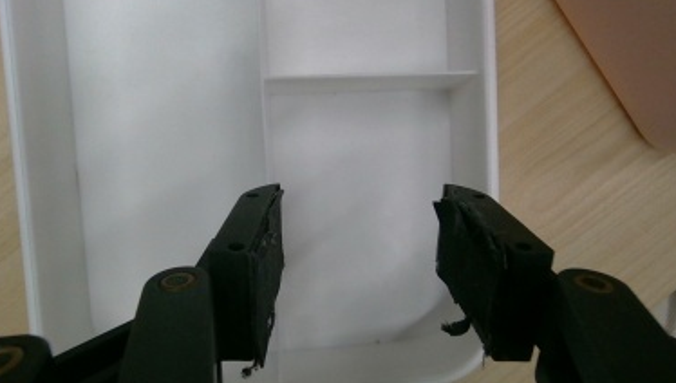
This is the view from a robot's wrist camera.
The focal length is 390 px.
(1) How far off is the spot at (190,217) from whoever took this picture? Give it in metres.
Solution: Relative to the camera, the spot at (190,217) sits at a depth of 0.152 m.
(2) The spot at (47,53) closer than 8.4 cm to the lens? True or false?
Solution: False
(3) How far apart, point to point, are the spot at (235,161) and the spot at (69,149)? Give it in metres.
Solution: As the crow flies, the spot at (235,161) to the spot at (69,149) is 0.061 m.
